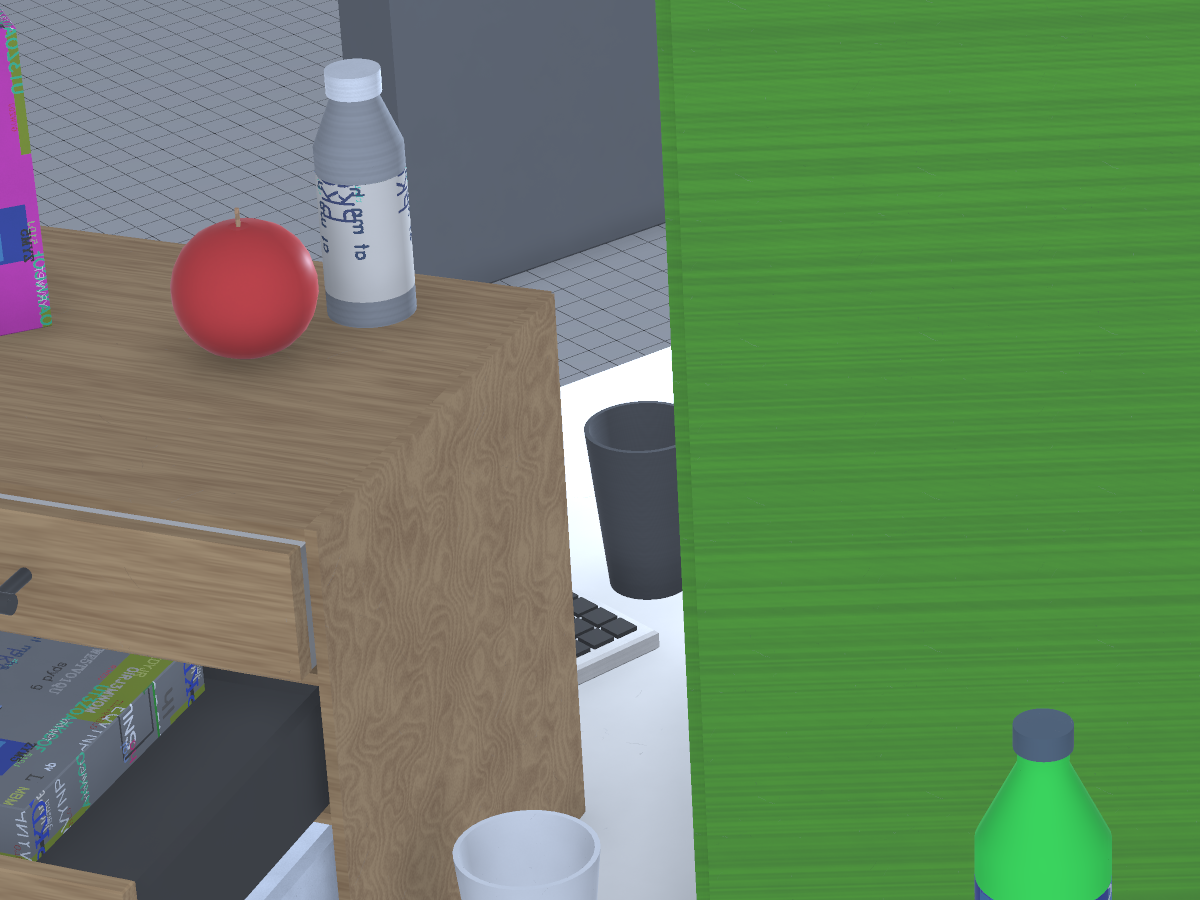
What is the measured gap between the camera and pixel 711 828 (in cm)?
209.5

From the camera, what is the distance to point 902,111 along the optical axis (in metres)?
1.909

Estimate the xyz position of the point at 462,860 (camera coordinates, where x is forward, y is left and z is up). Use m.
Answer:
(2.061, 0.072, -0.215)

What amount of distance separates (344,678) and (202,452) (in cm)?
13.9

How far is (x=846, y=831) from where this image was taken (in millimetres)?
2094

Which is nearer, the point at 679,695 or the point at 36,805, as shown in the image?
the point at 36,805

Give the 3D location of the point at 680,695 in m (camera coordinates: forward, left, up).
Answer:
(2.407, -0.049, -0.150)

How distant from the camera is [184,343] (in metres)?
2.112

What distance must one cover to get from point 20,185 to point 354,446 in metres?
0.257

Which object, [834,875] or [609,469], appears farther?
[609,469]

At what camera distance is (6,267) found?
2116mm

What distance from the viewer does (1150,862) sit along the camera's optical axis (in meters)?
2.097

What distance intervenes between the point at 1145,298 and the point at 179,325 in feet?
1.742

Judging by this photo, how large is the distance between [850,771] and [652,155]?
8.635 feet

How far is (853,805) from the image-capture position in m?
2.087

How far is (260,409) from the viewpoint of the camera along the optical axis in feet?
6.673

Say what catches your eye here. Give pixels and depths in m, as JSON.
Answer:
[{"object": "box", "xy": [75, 729], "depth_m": 2.000}, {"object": "bottle", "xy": [363, 201], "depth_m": 2.085}]

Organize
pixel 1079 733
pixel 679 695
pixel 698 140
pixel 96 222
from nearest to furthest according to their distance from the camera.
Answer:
1. pixel 698 140
2. pixel 1079 733
3. pixel 679 695
4. pixel 96 222
